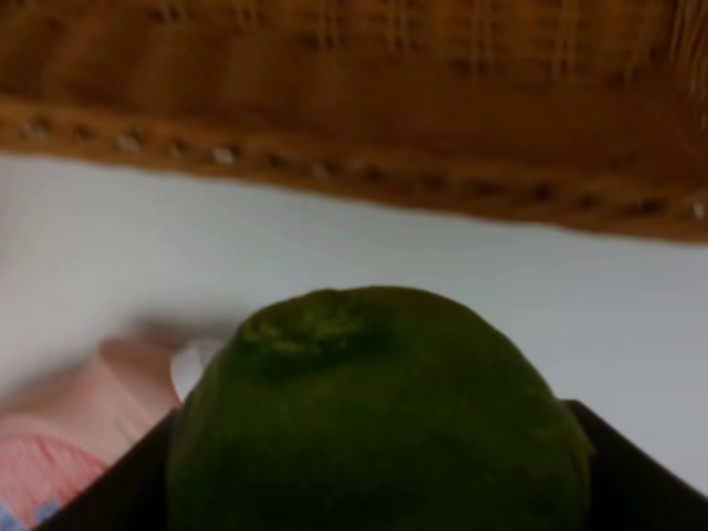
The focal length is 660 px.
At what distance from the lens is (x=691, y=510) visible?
0.088 meters

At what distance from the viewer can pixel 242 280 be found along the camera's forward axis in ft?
0.808

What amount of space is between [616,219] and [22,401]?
0.196 metres

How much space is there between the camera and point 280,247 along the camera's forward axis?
243mm

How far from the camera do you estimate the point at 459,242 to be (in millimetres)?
241

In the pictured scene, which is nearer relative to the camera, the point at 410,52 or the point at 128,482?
the point at 128,482

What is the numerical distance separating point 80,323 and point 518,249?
0.164 meters

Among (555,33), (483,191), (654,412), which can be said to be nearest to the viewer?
(483,191)

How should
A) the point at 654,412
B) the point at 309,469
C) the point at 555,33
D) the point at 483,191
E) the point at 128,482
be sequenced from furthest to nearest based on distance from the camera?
1. the point at 654,412
2. the point at 555,33
3. the point at 483,191
4. the point at 128,482
5. the point at 309,469

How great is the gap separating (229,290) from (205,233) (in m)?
0.023

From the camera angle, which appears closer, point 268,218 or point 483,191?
point 483,191

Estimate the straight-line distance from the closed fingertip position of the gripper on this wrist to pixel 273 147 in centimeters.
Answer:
8.2

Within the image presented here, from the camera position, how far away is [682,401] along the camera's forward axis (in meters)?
0.255

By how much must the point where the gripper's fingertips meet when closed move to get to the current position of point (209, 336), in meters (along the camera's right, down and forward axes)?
(-0.059, -0.005, 0.132)

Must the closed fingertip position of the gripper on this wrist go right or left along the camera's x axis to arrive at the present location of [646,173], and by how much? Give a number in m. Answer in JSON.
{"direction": "right", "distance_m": 0.072}

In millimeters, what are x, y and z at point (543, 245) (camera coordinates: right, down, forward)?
(69, -9, 241)

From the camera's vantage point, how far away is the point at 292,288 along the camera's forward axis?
247 millimetres

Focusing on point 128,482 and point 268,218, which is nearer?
point 128,482

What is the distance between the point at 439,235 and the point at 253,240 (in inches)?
2.66

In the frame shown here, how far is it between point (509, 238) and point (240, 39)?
0.114m

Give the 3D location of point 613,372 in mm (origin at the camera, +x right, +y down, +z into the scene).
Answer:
(98, 38, 253)

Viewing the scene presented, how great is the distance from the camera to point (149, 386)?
221 mm

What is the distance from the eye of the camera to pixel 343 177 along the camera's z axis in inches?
6.66

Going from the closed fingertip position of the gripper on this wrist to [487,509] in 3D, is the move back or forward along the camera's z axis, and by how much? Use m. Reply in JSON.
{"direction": "back", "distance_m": 0.039}

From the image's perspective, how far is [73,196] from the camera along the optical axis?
0.785 ft

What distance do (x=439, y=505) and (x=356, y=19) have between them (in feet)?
0.574

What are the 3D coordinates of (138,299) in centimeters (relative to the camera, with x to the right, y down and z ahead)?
(-8.0, 1.1, 24.9)
